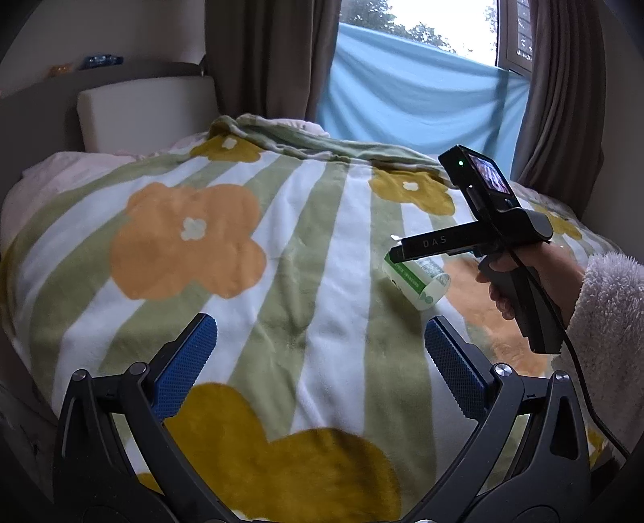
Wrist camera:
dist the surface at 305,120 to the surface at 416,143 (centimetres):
55.2
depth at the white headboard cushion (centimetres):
54.0
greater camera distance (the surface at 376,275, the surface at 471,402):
surface at 376,275
